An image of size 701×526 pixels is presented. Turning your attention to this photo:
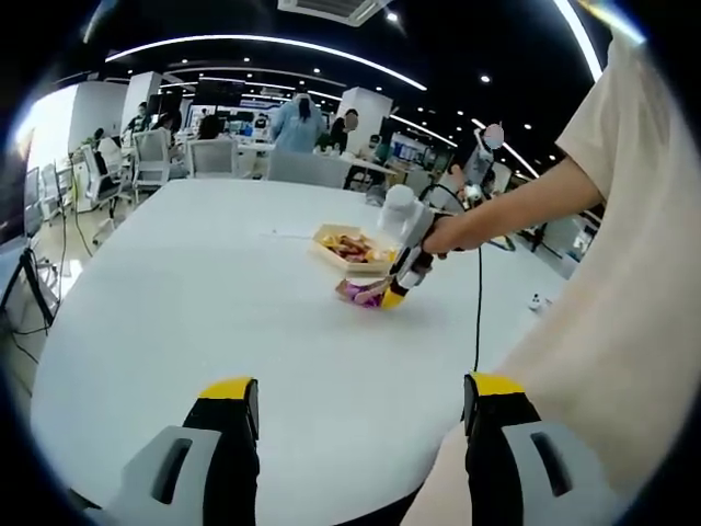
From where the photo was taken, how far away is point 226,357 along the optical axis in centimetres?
24.6

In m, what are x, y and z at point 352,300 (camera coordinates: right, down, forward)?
(-0.008, 0.054, 0.416)

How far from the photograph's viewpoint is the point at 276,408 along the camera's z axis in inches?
8.46

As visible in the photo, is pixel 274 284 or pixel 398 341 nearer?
pixel 398 341

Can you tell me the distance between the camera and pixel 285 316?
341 millimetres

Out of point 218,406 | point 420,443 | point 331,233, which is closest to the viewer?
point 218,406

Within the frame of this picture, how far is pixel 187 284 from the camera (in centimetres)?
32.4

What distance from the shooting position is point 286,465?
0.529 feet

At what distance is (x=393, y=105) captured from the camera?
4.905 metres

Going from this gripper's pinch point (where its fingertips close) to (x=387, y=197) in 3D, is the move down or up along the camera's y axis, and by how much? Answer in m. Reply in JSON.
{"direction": "up", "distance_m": 0.150}

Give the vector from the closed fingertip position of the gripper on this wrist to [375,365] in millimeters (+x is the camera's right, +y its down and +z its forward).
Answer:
(29, 83, 184)

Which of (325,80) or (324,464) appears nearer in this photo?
(324,464)

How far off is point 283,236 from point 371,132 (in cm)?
557.4

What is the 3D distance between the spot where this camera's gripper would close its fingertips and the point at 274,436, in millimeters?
160

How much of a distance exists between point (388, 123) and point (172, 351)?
4.313m

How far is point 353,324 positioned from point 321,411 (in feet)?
0.529

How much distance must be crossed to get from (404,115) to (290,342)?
638.2 cm

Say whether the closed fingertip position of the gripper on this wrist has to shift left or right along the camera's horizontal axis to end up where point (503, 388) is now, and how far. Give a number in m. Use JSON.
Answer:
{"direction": "right", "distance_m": 0.071}

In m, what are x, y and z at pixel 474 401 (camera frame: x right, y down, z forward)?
(0.052, 0.057, 0.080)

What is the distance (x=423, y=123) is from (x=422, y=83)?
6.085ft

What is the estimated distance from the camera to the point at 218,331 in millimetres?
275

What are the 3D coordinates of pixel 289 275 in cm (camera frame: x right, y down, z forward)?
(-12.7, 1.0, 43.1)

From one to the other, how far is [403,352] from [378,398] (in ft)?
0.322

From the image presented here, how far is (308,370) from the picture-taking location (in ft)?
0.891

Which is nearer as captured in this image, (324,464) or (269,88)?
(324,464)

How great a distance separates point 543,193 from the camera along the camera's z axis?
218 millimetres

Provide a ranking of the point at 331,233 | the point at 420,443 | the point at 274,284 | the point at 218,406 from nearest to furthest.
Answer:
1. the point at 218,406
2. the point at 420,443
3. the point at 274,284
4. the point at 331,233
